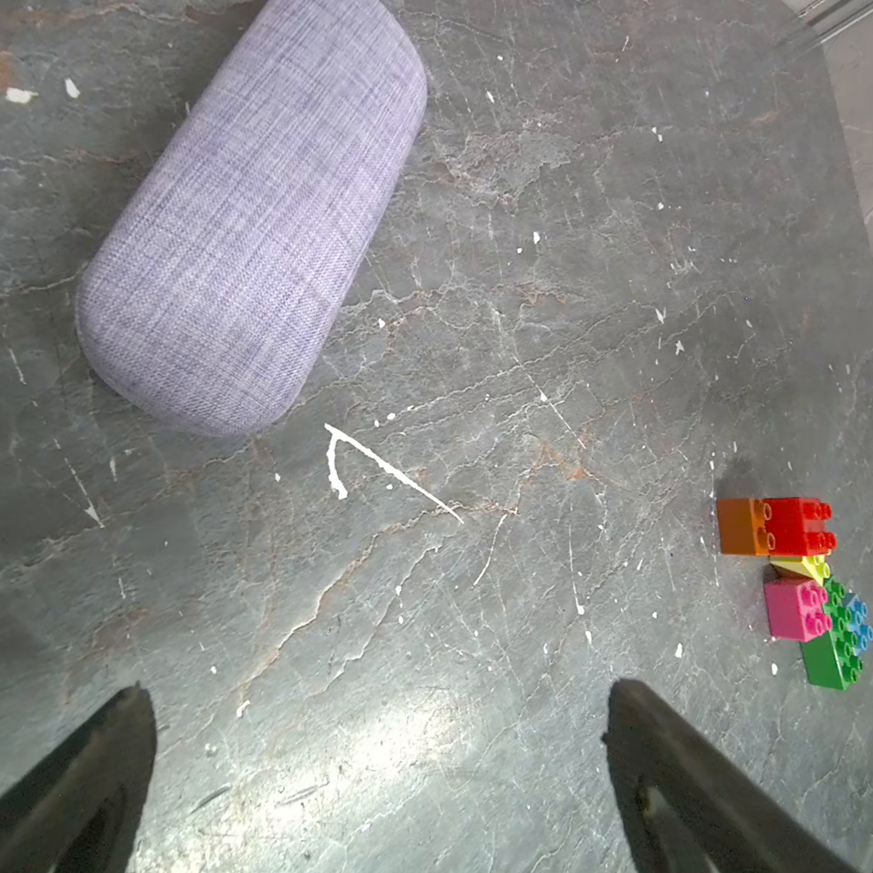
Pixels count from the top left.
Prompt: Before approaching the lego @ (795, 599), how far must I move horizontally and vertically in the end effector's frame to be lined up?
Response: right: 0.261m, down: 0.149m

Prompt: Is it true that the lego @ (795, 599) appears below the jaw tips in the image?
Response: no

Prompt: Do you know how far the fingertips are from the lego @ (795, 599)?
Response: 0.351m

